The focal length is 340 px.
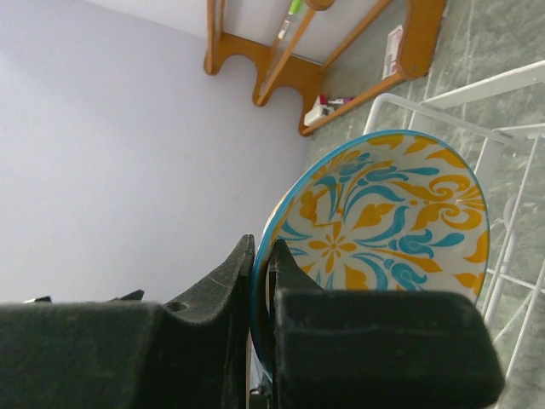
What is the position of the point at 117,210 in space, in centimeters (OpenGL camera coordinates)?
(-41.0, -2.2, -84.5)

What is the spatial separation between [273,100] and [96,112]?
0.448 meters

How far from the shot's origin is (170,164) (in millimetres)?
863

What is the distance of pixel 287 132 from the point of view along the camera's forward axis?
914 mm

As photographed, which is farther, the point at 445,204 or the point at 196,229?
the point at 196,229

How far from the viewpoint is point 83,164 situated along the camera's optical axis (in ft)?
2.698

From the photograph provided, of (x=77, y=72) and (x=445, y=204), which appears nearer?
(x=445, y=204)

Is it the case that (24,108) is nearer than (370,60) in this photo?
No

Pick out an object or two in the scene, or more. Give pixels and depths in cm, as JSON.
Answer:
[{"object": "blue-yellow bowl", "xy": [383, 221], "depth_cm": 17.9}]

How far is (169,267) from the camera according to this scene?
877 millimetres

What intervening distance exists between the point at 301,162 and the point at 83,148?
21.79 inches

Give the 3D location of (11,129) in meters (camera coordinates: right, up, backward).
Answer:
(-0.637, 0.172, -0.789)

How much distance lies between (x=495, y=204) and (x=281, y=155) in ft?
2.233

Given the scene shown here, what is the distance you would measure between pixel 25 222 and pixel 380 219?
0.920 m

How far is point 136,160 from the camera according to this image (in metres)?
0.848

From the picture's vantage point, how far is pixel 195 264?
35.03 inches

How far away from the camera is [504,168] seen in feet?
0.874

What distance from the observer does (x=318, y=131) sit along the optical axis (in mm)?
837
